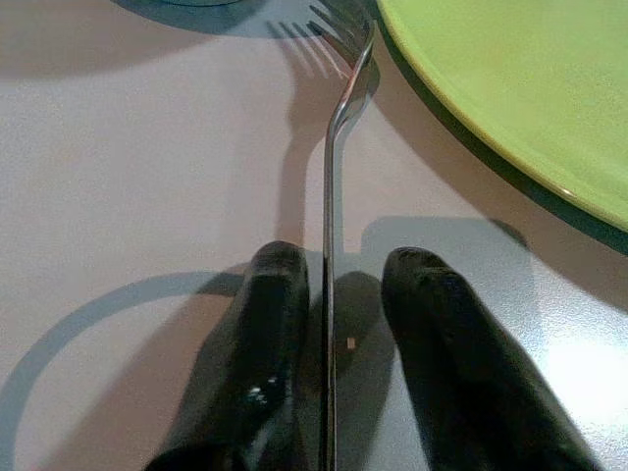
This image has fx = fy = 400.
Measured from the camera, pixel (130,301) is 4.0 in away.
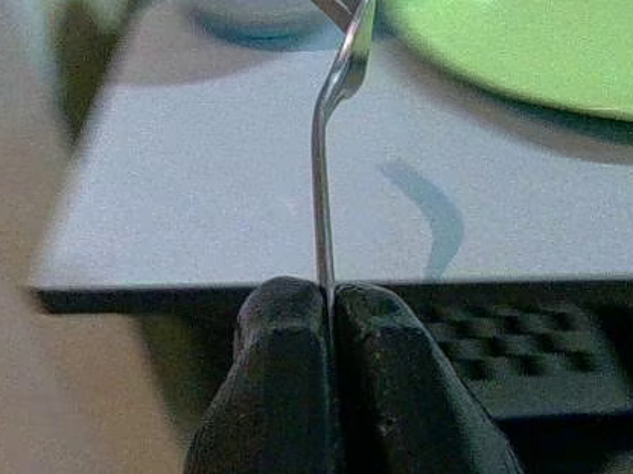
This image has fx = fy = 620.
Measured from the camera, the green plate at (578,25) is 13.6 in away.
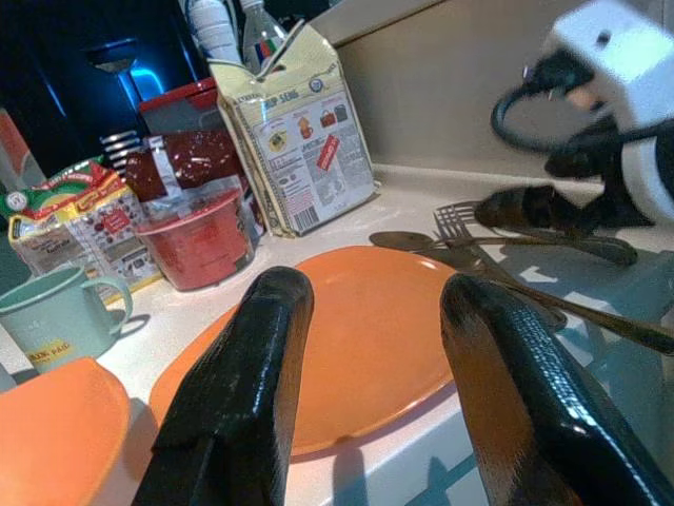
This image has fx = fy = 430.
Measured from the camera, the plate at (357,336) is 11.5 in away.
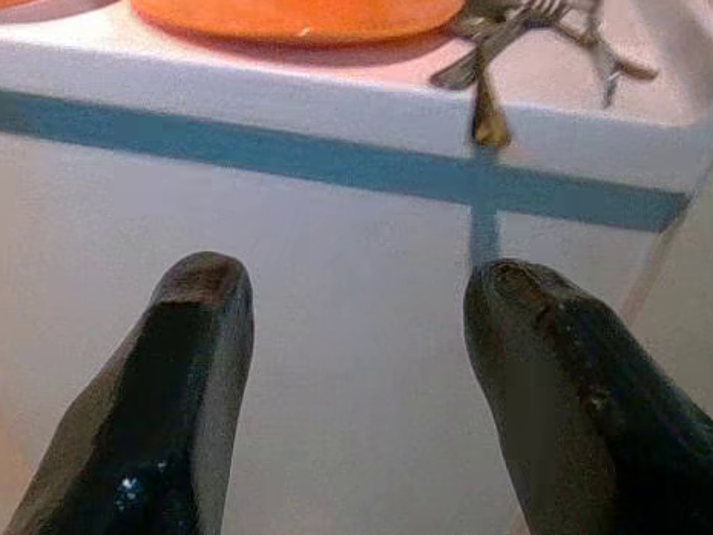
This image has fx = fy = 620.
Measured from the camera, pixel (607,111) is 11.6 in away.
